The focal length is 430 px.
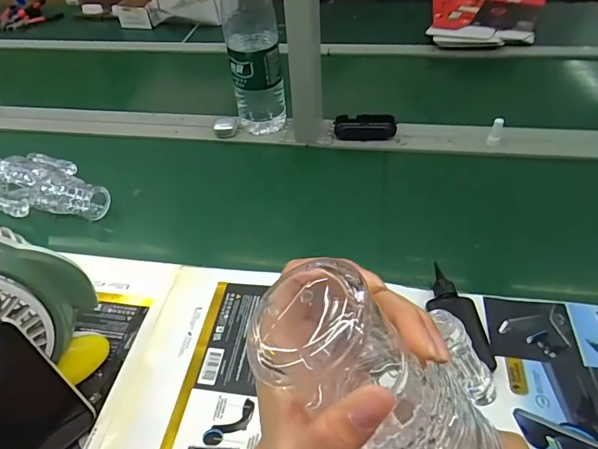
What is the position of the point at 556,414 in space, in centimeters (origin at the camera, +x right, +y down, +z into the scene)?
(25.8, 19.0, 42.5)

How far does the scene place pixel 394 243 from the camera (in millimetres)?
622

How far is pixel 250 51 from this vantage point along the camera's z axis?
71.6 centimetres

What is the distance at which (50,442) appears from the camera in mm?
511

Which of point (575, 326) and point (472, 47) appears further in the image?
point (472, 47)

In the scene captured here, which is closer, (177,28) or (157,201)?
(157,201)

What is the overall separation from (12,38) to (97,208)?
973 mm

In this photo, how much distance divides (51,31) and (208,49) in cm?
54.1

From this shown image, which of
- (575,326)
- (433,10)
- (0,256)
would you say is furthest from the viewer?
(433,10)

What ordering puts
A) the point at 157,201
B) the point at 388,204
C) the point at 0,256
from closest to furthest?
the point at 0,256 → the point at 388,204 → the point at 157,201

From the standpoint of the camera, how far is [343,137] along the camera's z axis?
2.597 feet

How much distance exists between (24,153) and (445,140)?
0.757m

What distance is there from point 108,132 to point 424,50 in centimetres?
77.3

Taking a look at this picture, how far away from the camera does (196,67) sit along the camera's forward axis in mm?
1688

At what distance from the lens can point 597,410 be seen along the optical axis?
1.386 ft

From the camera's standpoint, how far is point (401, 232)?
61.9 cm

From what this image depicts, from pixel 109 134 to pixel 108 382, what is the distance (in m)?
0.522

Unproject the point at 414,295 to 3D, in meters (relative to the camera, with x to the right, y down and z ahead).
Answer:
(0.143, 0.089, 0.528)

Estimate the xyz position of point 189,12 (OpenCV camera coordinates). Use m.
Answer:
(-0.308, -0.596, 1.199)

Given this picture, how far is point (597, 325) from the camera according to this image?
48.3 centimetres

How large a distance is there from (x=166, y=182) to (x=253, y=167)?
0.152m

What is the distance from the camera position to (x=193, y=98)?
70.35 inches

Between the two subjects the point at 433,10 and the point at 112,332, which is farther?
the point at 433,10
